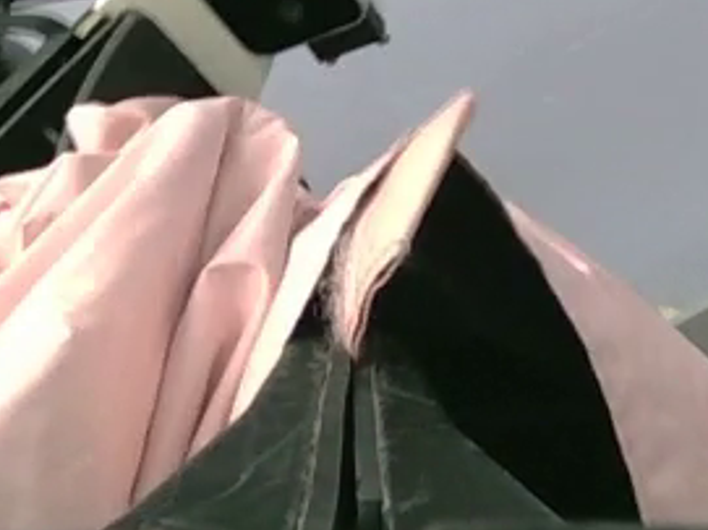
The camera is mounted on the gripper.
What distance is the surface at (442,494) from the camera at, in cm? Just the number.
8.8
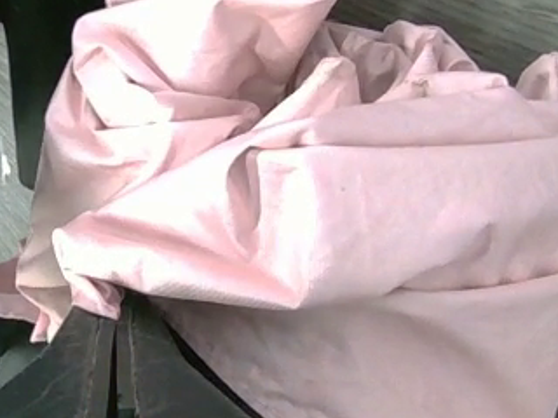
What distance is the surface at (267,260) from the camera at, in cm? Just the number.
12.1
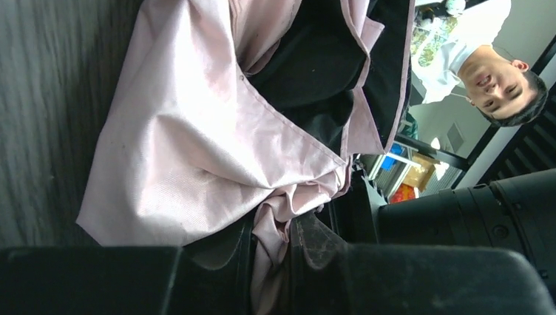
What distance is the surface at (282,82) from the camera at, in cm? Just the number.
9.4
